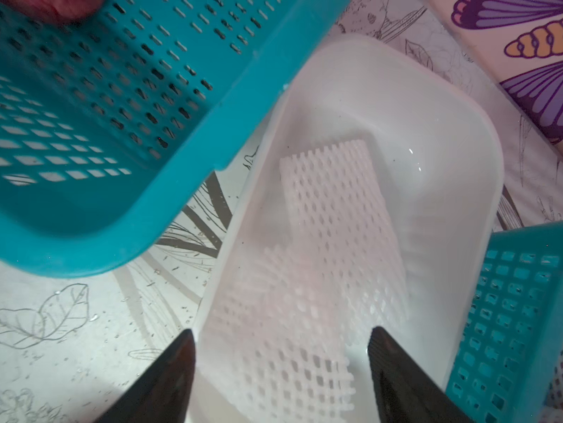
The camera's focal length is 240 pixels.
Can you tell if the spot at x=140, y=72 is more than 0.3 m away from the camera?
no
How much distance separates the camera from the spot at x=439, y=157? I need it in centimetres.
18.9 cm
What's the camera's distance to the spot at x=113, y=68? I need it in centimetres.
17.2 cm
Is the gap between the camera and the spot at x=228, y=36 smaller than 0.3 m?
yes
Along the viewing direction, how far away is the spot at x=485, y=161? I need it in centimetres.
16.3 cm
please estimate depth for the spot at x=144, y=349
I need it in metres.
0.180 m
